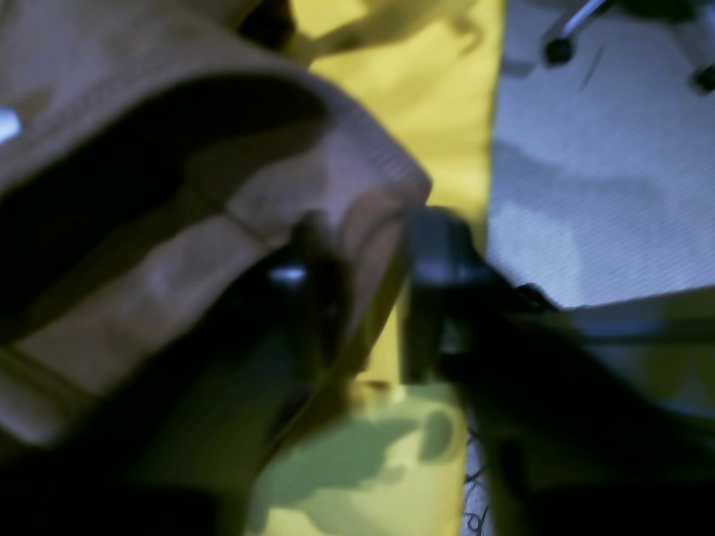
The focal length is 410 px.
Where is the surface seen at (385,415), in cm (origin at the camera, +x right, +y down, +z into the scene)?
(1.0, 5.3, 14.5)

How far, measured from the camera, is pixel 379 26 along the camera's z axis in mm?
190

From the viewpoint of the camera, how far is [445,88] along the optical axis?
0.605 feet

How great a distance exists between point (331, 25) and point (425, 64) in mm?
47

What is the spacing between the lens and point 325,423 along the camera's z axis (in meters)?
0.14

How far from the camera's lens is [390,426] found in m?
0.14

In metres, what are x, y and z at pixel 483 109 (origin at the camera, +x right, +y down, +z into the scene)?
(0.057, -0.072, 0.182)

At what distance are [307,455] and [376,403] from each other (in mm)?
30

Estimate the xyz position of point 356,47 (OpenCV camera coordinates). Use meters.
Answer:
(0.000, -0.102, 0.188)

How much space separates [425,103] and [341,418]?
0.14 metres

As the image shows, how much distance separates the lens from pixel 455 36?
0.620 feet

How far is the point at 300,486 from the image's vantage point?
0.14 metres

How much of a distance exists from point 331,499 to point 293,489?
0.01 metres

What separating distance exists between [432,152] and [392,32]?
63 mm

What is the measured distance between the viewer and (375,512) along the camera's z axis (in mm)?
137

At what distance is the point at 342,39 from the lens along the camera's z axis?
18.7 centimetres

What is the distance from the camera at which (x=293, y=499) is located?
13.9cm
